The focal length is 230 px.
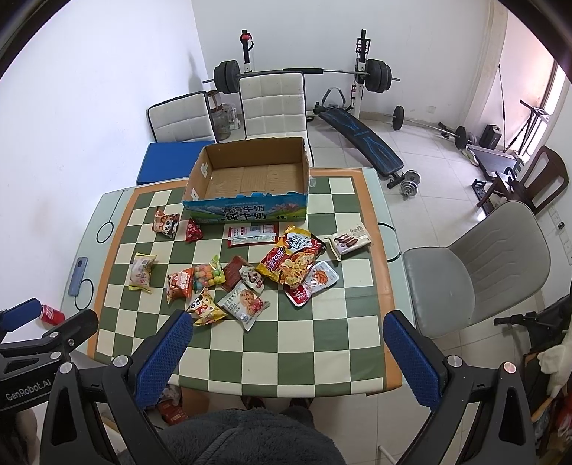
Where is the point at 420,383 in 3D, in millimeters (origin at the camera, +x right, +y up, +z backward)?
(58, -63, -68)

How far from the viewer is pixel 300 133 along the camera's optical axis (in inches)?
55.22

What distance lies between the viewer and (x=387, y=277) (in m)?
0.54

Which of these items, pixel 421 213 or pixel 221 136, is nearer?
pixel 421 213

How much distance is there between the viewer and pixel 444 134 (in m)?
2.17

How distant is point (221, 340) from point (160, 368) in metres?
0.45

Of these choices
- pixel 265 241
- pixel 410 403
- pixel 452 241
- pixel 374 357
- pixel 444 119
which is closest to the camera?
pixel 374 357

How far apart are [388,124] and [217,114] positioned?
6.114 ft

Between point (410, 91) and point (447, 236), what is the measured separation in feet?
5.48

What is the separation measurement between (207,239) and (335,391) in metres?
0.52

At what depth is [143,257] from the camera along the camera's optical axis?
565 millimetres

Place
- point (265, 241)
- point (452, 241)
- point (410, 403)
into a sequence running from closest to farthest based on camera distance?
point (265, 241), point (410, 403), point (452, 241)

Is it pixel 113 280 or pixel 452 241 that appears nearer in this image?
pixel 113 280

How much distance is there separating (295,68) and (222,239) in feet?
5.96

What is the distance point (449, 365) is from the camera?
0.204ft

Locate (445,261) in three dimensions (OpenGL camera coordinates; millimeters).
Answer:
(726, -118, -846)

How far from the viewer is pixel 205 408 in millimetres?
884

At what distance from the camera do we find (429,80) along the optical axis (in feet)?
5.63

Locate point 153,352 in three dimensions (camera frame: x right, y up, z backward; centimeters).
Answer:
(-5.9, -5.2, -7.8)

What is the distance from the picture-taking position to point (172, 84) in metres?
1.30

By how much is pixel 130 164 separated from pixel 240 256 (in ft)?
3.17

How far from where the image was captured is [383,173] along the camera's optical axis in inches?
65.45

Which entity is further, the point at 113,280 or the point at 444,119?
the point at 444,119
